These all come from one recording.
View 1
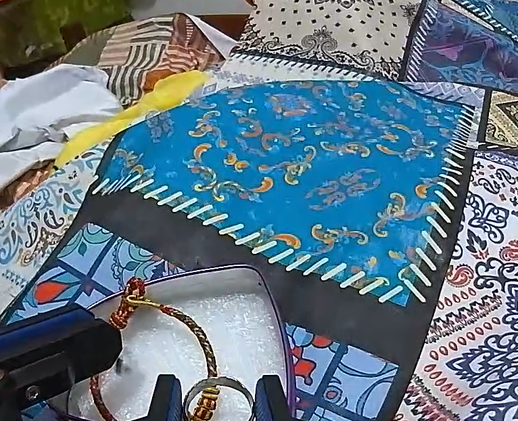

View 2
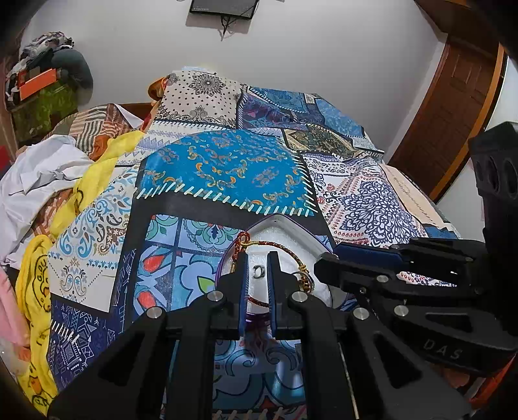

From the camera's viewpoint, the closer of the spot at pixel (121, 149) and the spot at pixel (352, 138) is the spot at pixel (121, 149).
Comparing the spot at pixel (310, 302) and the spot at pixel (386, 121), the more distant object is the spot at pixel (386, 121).
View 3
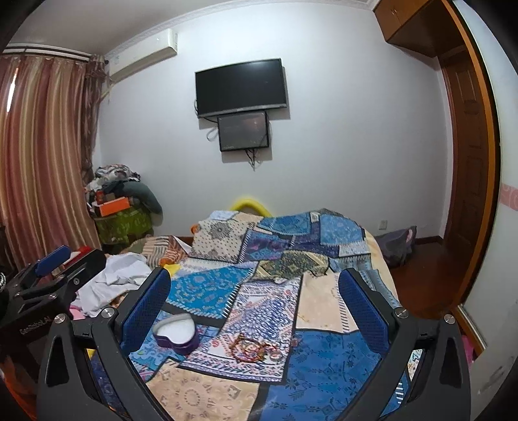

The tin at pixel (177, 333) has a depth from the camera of 13.1 in.
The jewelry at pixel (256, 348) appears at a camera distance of 11.2 in.
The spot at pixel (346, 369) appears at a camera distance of 8.2 in.
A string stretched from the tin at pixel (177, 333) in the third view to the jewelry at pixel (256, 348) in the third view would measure 6.5 in.
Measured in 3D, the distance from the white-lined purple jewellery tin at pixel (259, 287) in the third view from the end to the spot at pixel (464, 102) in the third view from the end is 12.0 in.
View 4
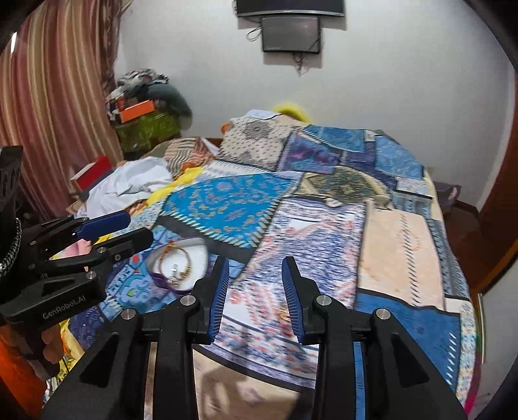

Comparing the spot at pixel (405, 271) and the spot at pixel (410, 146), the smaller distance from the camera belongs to the spot at pixel (405, 271).
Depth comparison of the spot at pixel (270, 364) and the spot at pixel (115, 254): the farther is the spot at pixel (270, 364).
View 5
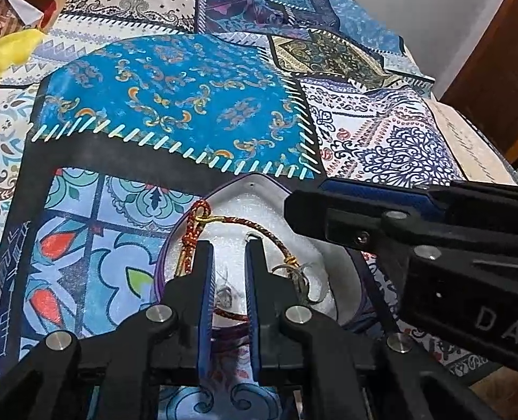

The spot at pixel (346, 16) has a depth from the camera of 26.4 in.
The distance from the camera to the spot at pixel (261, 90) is 11.4 in.
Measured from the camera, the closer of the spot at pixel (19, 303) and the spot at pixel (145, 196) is the spot at pixel (19, 303).
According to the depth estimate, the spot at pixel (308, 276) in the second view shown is 5.7 in from the camera.
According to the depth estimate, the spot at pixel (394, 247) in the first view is 8.2 in from the camera.
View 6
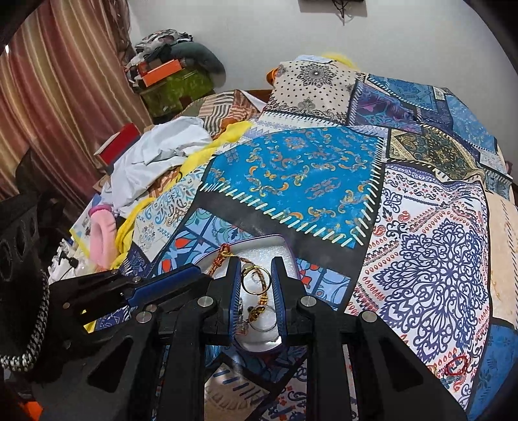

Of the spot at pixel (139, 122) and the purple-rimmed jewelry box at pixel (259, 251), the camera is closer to the purple-rimmed jewelry box at pixel (259, 251).
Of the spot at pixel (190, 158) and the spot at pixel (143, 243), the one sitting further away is the spot at pixel (190, 158).
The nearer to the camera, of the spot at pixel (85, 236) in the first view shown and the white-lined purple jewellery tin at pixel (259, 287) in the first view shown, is the white-lined purple jewellery tin at pixel (259, 287) in the first view shown.
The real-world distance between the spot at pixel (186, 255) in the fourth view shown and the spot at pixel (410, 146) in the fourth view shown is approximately 65.7 in.
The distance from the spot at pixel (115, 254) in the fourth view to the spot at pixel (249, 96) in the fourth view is 61.1 in.
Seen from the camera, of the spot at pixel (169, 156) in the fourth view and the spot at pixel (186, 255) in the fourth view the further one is the spot at pixel (169, 156) in the fourth view.
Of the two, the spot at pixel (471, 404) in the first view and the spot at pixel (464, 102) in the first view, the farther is the spot at pixel (464, 102) in the first view.
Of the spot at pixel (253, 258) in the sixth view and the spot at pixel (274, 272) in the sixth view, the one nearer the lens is the spot at pixel (274, 272) in the sixth view.
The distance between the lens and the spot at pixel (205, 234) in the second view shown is 6.9 in.
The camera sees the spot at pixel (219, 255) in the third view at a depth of 30.7 in.
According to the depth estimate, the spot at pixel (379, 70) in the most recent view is 32.2 in from the camera.
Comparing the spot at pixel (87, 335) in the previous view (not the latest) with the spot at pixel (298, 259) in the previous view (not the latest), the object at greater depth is the spot at pixel (298, 259) in the previous view (not the latest).
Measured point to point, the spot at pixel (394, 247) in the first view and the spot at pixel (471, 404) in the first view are 3.9 in apart.
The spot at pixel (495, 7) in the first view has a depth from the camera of 21.9 in.
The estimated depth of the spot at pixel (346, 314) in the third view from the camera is 13.8 in.
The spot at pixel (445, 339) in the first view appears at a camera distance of 6.6 in.
